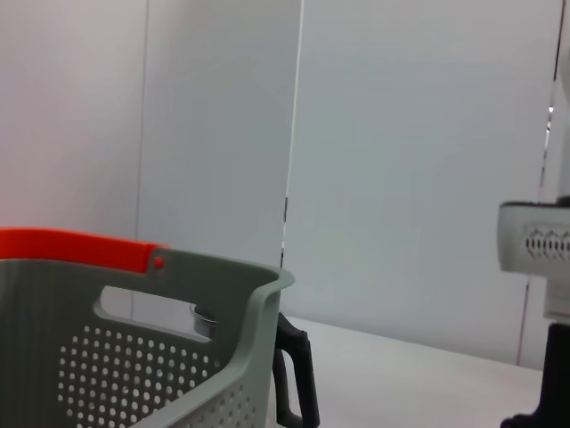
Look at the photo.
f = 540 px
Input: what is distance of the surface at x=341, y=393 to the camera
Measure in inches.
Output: approx. 25.3 inches
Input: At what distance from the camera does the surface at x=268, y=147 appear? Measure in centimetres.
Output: approx. 85.2 centimetres
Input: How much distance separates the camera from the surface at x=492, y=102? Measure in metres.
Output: approx. 0.806 metres
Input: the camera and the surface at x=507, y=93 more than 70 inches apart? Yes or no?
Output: no
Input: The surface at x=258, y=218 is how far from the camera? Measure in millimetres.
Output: approx. 846 millimetres
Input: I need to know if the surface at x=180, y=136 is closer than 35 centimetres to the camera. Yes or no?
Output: no
